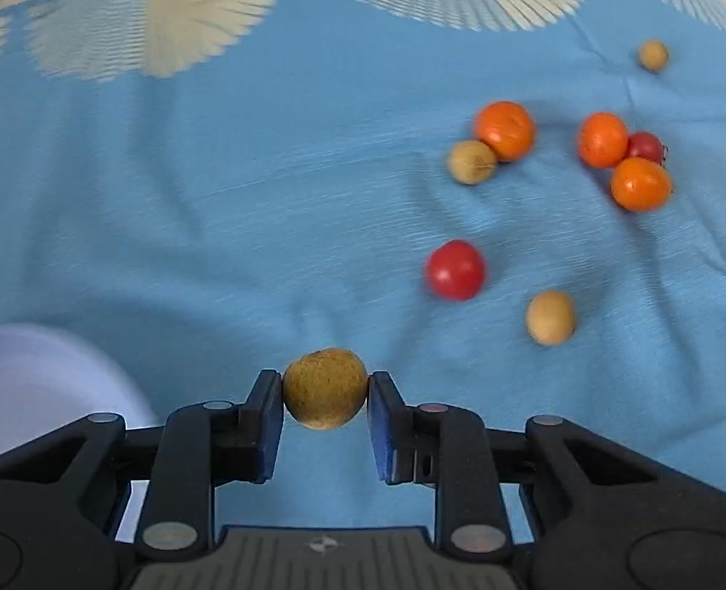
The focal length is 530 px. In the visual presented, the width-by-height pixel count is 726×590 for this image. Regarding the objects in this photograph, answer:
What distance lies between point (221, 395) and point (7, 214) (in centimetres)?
19.8

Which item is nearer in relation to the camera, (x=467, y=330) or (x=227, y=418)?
(x=227, y=418)

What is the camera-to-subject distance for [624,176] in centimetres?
29.0

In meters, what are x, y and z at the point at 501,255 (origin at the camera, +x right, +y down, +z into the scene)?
(0.078, -0.022, 0.288)

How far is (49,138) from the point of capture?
0.314 m

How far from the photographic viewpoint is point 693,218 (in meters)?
0.297

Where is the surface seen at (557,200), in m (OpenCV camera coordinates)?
(0.120, -0.056, 0.303)

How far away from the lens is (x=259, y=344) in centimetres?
26.5

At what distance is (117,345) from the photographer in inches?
10.26

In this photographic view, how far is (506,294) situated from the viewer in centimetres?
27.8

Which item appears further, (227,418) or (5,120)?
(5,120)

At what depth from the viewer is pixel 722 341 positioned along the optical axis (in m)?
0.261

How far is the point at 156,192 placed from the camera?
302mm

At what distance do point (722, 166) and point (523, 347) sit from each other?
0.747 ft

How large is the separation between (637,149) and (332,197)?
201 mm

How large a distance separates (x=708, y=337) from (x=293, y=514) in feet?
0.819

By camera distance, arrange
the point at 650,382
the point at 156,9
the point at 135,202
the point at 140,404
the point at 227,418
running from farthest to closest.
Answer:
the point at 156,9 → the point at 135,202 → the point at 650,382 → the point at 140,404 → the point at 227,418

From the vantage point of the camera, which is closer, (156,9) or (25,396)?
(25,396)

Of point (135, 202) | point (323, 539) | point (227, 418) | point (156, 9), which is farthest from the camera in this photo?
point (156, 9)

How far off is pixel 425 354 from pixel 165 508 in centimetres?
20.5

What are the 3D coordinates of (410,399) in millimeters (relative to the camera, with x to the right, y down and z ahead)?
(23, 51, 253)

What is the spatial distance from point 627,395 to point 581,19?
0.318 metres

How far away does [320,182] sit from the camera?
1.007ft
